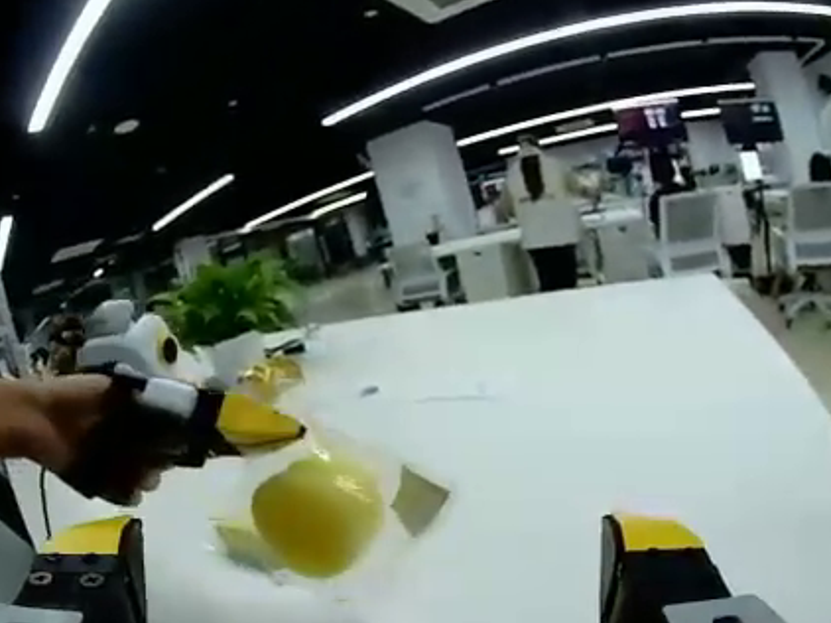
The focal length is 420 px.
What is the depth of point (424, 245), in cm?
366.6
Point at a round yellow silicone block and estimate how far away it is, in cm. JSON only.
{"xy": [319, 509], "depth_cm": 21.0}
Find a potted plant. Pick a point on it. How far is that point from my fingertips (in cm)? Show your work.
Where the fingertips would meet: at (405, 512), depth ≈ 12.8 cm
Potted plant: at (229, 306), depth ≈ 98.6 cm
Ahead = object depth − fingertip depth = 98.6 − 12.8 = 85.8 cm
Right of the fingertips ≈ -36.0 cm
Down from the fingertips ≈ -14.3 cm
Distance = √(ahead² + right² + down²) = √(85.8² + (-36.0)² + (-14.3)²) = 94.1 cm
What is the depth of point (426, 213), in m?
5.732
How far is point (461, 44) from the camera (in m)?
3.340
